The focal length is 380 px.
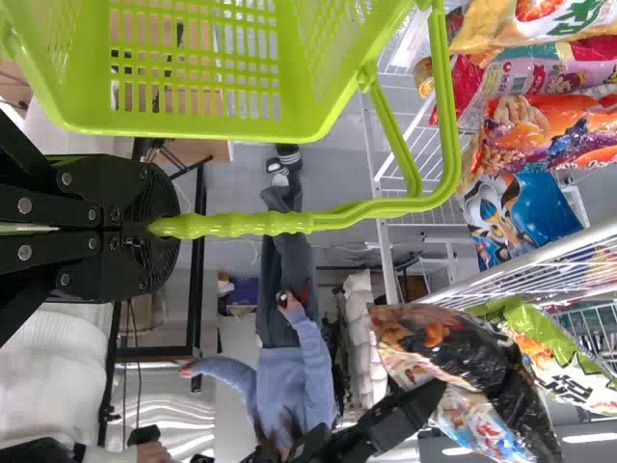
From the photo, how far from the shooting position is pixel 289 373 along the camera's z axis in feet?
5.13

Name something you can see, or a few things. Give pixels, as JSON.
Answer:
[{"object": "basket handle", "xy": [281, 222]}]

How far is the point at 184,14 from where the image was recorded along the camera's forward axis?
1.155ft
